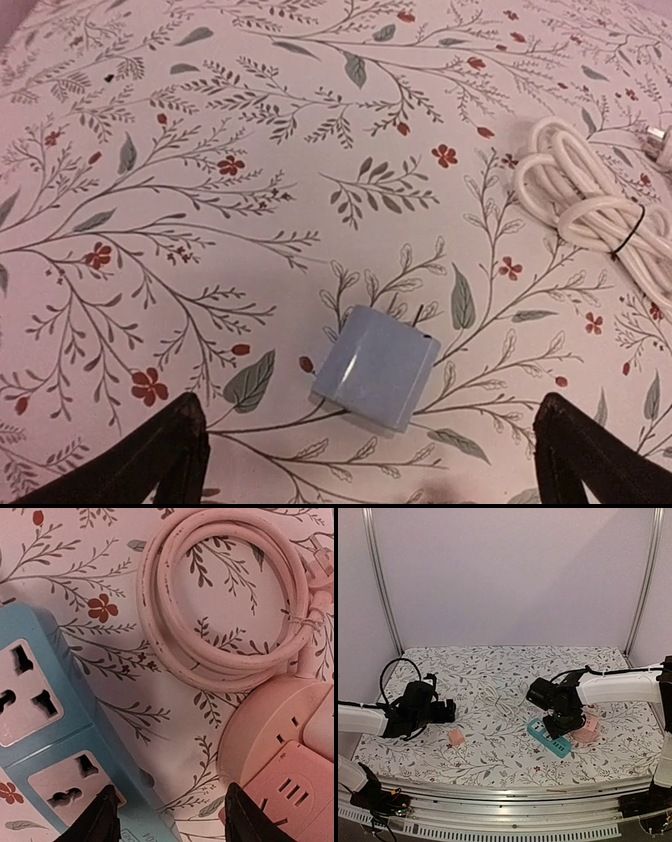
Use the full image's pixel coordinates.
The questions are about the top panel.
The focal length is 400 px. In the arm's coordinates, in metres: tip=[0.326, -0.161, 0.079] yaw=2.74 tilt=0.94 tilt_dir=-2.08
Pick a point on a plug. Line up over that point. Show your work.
Plug: pixel (375, 367)
Going straight down, the gripper lands at: (345, 421)
Error right in the picture ≈ 0.009 m
Error up in the picture ≈ 0.022 m
Picture right, in the arm's axes = (cos(yaw), sin(yaw)) = (cos(2.74), sin(2.74)) = (-0.920, 0.391)
Picture up, in the arm's axes = (-sin(yaw), cos(yaw)) = (-0.391, -0.920)
Move = error right * picture right + error up * picture up = 0.009 * (-0.920, 0.391) + 0.022 * (-0.391, -0.920) = (-0.017, -0.017) m
Target = tip + move = (0.326, -0.161) + (-0.017, -0.017) = (0.309, -0.178) m
Length of the move = sqrt((-0.017)^2 + (-0.017)^2) = 0.024 m
Lined up before moving (within 0.02 m)? 0.024 >= 0.02, so no
